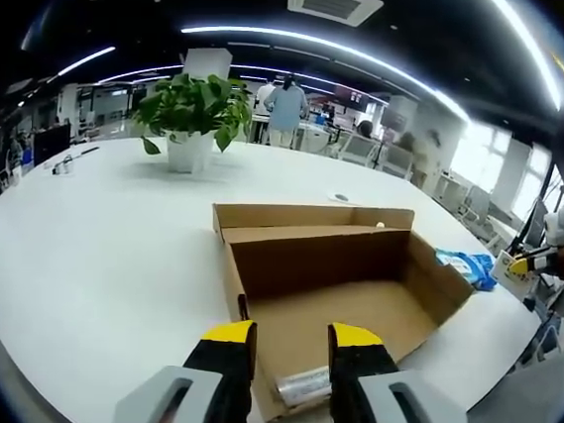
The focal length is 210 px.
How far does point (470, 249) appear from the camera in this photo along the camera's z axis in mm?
503

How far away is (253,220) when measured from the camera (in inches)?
14.40

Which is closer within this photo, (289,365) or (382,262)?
(289,365)

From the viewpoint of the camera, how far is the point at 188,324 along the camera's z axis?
0.629 feet

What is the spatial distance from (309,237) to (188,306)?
167mm

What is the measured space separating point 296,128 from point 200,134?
2441mm

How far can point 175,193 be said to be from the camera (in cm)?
44.9

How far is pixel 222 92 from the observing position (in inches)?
17.46

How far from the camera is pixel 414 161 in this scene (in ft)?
8.920

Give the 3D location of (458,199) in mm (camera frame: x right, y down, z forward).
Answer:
(3419, -313, 3000)

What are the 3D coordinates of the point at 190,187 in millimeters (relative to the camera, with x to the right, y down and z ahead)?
(-228, -62, 486)

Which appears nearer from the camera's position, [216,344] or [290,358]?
[216,344]

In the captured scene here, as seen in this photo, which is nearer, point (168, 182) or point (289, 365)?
point (289, 365)

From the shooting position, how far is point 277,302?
0.242 metres

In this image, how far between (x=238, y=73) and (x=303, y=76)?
1.875 meters

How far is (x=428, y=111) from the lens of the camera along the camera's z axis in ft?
12.848

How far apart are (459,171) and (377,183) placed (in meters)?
4.324
